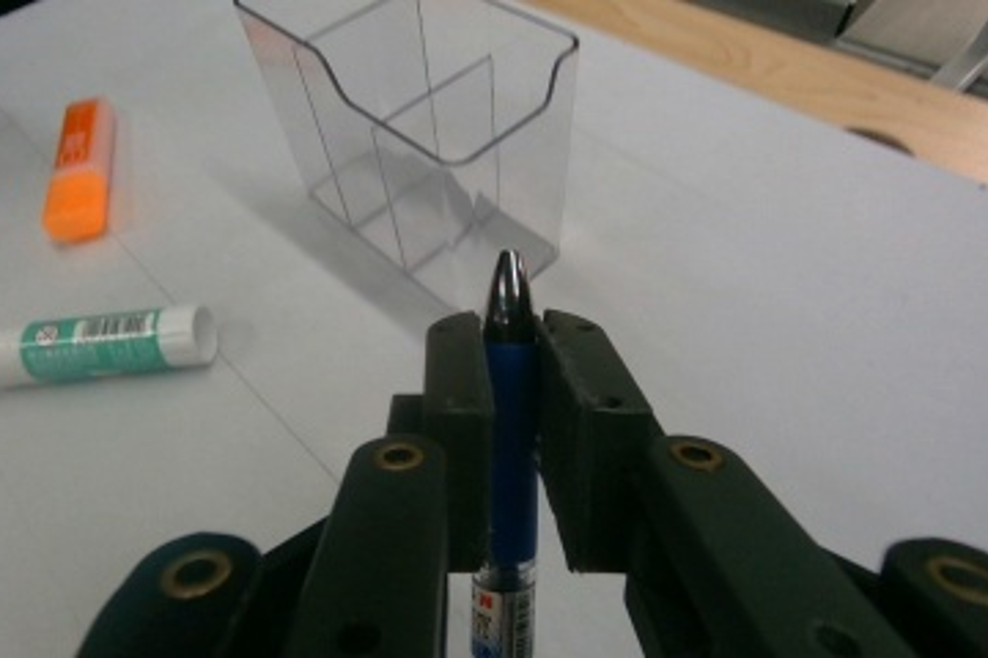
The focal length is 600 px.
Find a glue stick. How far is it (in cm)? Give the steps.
Pixel: (135, 341)
Endpoints: (84, 319), (91, 376)
Size in pixels = √((91 − 84)² + (376 − 319)²) = 57 px
Actual size ≈ 2.4 cm
Distance = focal length × actual size / size in pixels = 600 × 2.4 / 57 = 25.3 cm
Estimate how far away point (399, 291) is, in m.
0.27
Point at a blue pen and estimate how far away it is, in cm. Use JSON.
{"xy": [503, 579], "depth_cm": 11.0}
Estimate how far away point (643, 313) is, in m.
0.25
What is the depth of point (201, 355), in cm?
24.6
